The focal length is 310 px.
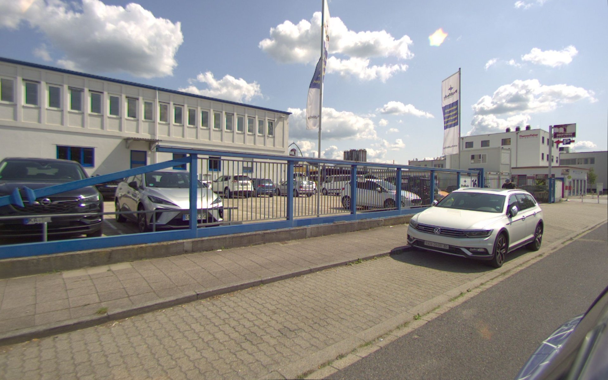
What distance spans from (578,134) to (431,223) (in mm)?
31597

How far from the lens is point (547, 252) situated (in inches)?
296

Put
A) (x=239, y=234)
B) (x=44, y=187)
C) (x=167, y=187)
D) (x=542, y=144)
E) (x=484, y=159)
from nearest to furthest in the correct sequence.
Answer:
(x=44, y=187) → (x=239, y=234) → (x=167, y=187) → (x=484, y=159) → (x=542, y=144)

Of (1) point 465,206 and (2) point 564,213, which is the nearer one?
(1) point 465,206

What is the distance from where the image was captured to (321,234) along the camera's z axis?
8.11 meters

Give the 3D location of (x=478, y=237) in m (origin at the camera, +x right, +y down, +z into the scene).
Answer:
(3.39, 0.93, 5.95)

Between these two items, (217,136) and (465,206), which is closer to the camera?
(465,206)

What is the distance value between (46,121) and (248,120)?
14201mm

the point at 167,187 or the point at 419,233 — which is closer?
the point at 419,233

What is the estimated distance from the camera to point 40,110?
62.2 ft

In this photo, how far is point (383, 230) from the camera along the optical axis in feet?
30.1

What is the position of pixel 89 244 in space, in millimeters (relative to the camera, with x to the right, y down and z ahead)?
(-3418, 907, 5102)

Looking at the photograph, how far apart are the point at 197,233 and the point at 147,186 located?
6.14 feet

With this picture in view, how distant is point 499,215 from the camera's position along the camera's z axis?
22.7ft

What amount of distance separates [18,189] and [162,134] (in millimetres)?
20274

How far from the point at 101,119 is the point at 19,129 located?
424 cm

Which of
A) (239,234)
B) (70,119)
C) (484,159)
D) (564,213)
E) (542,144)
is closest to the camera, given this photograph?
(239,234)

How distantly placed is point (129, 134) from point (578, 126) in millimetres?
37575

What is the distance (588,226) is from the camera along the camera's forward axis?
1259cm

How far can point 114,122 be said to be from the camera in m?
21.4

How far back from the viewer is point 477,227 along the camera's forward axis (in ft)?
19.6

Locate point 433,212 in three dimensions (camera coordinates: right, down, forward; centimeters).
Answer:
(294, 54, 691)

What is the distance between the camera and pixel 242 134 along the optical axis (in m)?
27.6
